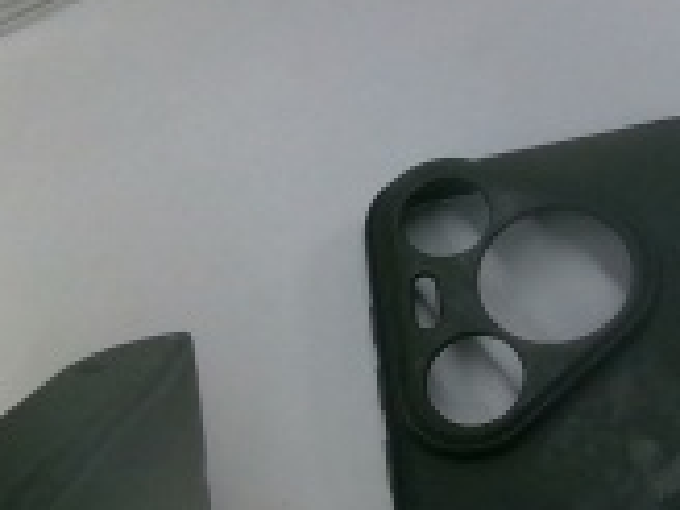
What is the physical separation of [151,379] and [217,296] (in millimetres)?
122

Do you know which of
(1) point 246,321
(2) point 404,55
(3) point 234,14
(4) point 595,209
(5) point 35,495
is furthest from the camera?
(3) point 234,14

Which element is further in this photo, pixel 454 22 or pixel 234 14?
pixel 234 14

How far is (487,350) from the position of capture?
0.533ft

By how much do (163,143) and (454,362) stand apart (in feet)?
0.322

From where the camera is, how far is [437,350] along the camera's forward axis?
0.163 m

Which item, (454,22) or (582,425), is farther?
(454,22)

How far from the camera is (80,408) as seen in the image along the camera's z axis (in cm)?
7.3

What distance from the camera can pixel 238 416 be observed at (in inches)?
7.13

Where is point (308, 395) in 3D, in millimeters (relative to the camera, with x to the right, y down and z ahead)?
(-5, 28, 179)

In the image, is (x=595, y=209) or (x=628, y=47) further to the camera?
(x=628, y=47)

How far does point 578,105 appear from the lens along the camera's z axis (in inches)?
7.78

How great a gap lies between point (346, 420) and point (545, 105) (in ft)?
0.274

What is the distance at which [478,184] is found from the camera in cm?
17.9

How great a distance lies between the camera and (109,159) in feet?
0.746

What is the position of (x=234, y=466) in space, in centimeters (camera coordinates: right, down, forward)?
(-1.9, 4.0, 17.6)

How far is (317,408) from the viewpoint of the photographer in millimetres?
177

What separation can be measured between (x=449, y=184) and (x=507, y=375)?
0.043 meters

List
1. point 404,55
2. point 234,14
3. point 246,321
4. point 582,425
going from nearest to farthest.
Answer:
point 582,425 < point 246,321 < point 404,55 < point 234,14

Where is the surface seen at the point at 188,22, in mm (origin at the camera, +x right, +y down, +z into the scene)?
(-37, -59, 246)

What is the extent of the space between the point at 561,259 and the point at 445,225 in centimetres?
2.4

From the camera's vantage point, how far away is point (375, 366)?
0.584 ft

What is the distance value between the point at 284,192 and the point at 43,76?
8.0cm
